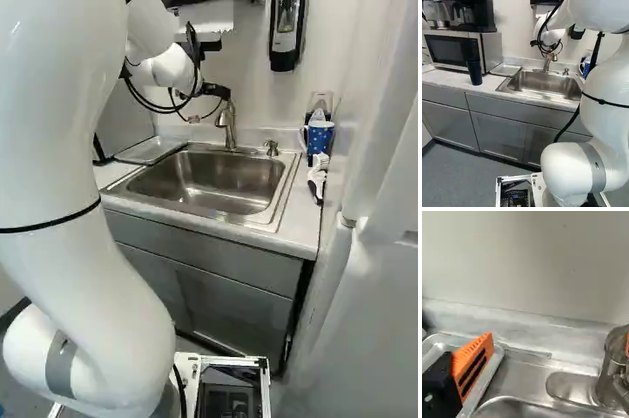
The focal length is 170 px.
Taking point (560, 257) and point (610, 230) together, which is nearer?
point (610, 230)

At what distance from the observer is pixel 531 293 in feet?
1.173

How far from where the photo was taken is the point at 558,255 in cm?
27.2

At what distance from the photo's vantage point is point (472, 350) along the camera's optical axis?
0.520ft

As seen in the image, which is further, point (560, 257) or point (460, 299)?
point (460, 299)

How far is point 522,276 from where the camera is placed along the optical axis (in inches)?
13.14

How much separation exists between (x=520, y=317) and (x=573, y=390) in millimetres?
192

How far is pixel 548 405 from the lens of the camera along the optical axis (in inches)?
13.81

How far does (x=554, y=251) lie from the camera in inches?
10.63

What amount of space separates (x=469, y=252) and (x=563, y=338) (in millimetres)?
264

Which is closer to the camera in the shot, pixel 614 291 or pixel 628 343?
pixel 628 343

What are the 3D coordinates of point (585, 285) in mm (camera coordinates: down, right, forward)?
(-53, 110, 293)

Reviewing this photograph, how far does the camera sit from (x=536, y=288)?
34.3 centimetres

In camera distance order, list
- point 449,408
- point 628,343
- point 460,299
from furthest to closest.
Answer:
point 460,299 → point 628,343 → point 449,408

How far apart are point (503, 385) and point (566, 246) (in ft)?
1.041

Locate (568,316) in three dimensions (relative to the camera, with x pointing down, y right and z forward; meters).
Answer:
(0.005, 0.095, 0.368)

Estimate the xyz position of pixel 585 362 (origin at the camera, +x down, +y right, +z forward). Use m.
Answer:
(0.113, 0.140, 0.389)

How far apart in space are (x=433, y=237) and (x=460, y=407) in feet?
1.067

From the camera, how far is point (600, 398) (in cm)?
31.5

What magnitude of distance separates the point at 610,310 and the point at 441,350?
443 millimetres

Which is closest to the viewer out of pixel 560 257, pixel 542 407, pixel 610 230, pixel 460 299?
pixel 610 230

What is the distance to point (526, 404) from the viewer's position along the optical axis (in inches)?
14.45

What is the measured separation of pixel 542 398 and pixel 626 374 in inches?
7.51
